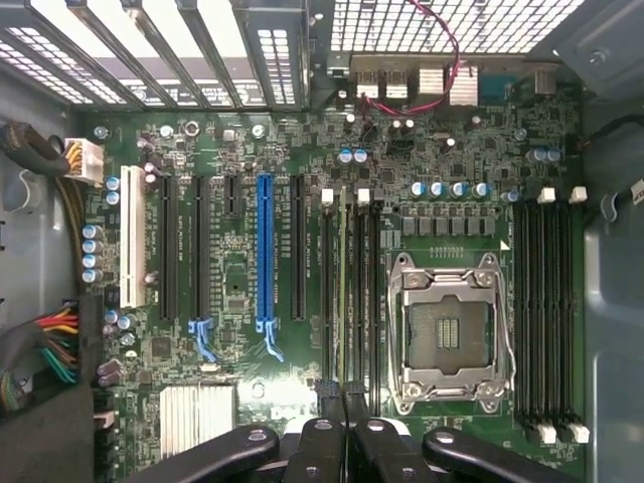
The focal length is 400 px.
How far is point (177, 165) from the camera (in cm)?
25.5
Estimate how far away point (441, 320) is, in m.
0.25
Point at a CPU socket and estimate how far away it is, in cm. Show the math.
Position in the image: (448, 344)
Edges: (449, 269), (452, 399)
Span in pixels = √((452 − 449)² + (399 − 269)²) = 130 px
Physical span ≈ 8.4 cm
Distance = focal length × physical span / span in pixels = 400 × 8.4 / 130 = 25.8 cm
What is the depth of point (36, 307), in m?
0.22
